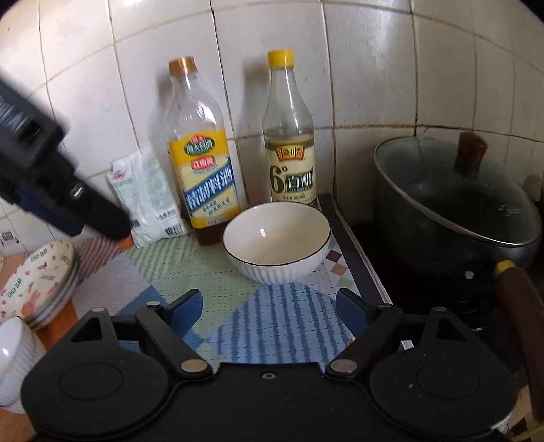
Quick one: pixel <72, 334> nearer the lens than the patterned mat @ <160, 272>? It may not be in the frame, in which case answer 'not visible'. Answer: yes
